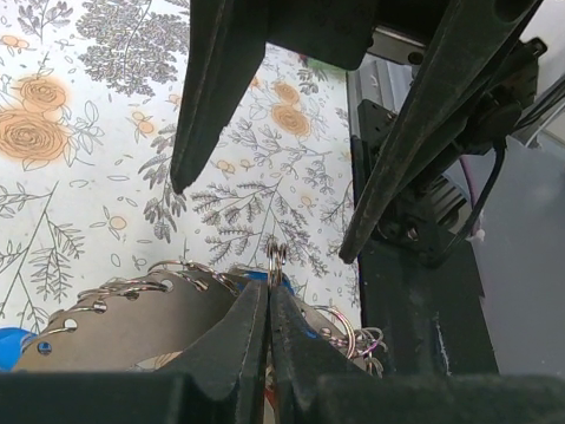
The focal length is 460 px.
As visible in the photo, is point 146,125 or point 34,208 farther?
point 146,125

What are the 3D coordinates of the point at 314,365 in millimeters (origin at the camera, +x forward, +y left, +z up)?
(80, -6, -27)

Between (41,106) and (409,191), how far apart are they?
0.992 ft

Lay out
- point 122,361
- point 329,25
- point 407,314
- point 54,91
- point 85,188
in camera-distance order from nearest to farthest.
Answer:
1. point 122,361
2. point 329,25
3. point 85,188
4. point 54,91
5. point 407,314

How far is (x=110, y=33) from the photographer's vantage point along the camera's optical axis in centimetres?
37.3

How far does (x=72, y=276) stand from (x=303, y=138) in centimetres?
24.1

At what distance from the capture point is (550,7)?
0.330m

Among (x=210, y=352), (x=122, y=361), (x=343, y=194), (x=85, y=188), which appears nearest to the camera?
(x=210, y=352)

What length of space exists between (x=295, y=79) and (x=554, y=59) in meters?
0.228

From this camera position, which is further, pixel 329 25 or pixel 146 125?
pixel 146 125

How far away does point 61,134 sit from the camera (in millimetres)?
285

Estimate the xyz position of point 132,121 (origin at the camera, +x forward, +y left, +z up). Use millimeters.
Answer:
(322, 104, 63)

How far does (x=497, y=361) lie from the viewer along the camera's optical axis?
348mm

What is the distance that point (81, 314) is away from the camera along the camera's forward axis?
13.6cm

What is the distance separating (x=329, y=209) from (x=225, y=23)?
24.6cm

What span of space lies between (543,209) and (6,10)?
590mm

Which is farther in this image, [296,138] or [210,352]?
[296,138]

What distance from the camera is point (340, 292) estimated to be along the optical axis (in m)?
0.315

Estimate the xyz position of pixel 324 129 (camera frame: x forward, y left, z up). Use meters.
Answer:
(0.439, -0.040, 0.077)

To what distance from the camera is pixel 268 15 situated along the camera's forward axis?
6.55 inches

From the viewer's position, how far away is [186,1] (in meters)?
0.465

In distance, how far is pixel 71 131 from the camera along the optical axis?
0.290 metres

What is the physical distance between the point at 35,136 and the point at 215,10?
0.633 ft
